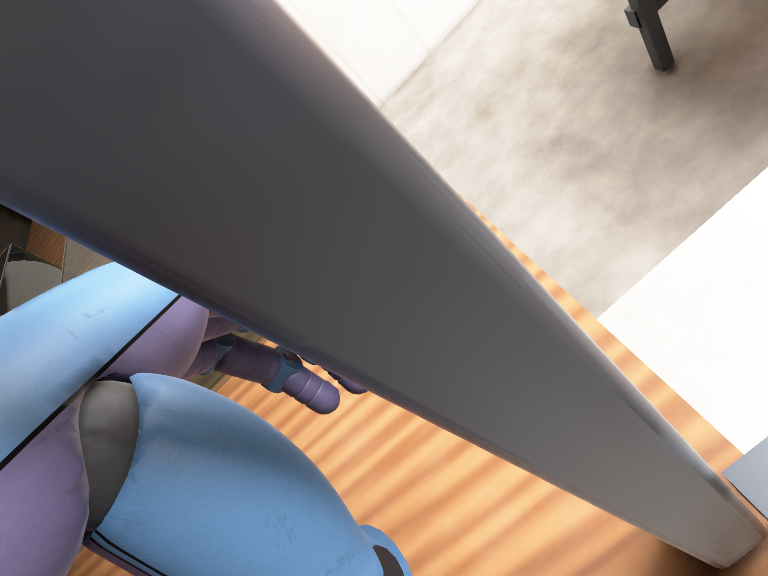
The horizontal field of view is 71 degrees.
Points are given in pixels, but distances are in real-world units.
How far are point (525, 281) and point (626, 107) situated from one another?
6.082 feet

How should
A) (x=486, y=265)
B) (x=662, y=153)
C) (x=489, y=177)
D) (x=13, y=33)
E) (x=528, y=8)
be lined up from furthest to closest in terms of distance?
(x=528, y=8)
(x=489, y=177)
(x=662, y=153)
(x=486, y=265)
(x=13, y=33)

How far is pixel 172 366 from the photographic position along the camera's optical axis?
0.104 metres

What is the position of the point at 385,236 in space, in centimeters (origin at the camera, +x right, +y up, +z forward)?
(0.0, 0.5, 5.7)

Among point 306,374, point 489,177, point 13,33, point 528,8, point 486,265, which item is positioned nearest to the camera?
point 13,33

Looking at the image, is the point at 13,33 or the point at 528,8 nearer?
the point at 13,33

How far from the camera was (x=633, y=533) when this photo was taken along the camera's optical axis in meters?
0.256

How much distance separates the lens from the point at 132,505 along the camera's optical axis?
76mm

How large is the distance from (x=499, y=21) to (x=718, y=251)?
2.142 m

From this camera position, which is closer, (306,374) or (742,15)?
(306,374)

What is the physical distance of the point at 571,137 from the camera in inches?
69.34

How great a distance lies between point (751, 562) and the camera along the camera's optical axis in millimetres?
225

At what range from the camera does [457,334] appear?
71 mm

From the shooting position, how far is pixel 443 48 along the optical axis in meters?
2.497

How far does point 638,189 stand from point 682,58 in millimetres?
472

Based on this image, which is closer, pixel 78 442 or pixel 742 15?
pixel 78 442

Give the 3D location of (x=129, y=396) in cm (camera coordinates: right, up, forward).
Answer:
(-3.9, -1.7, 8.3)

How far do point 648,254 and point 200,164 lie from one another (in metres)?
1.542

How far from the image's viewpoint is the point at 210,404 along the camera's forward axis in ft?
0.286

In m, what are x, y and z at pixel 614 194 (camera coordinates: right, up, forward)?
(0.671, 0.272, 1.560)

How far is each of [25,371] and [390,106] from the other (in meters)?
2.633

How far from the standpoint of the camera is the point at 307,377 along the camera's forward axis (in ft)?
0.717

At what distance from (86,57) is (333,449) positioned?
1.269 ft
